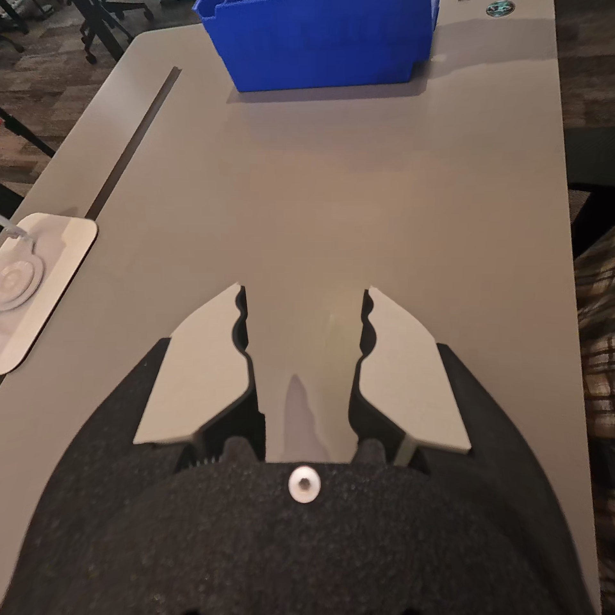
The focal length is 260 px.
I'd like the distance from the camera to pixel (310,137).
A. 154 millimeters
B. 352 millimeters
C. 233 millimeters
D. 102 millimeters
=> B
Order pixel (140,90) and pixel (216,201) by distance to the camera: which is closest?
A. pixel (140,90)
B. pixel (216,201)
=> B
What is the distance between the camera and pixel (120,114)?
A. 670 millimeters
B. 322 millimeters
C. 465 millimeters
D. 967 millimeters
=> C
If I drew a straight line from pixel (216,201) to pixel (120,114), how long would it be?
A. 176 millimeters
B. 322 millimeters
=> B
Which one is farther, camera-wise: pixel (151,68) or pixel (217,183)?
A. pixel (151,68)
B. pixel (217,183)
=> A
